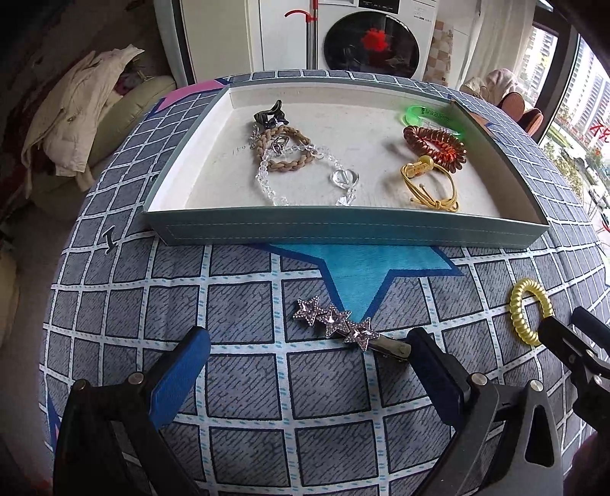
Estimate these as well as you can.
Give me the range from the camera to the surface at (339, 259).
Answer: 13.6 centimetres
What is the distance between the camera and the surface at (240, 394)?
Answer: 9.9 centimetres
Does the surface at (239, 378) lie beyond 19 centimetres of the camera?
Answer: no
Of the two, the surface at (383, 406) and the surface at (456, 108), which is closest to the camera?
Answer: the surface at (383, 406)
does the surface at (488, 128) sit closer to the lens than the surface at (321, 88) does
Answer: no
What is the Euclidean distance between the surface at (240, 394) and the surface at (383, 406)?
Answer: 7.0 centimetres
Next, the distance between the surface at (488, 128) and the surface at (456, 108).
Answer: 12.1 centimetres
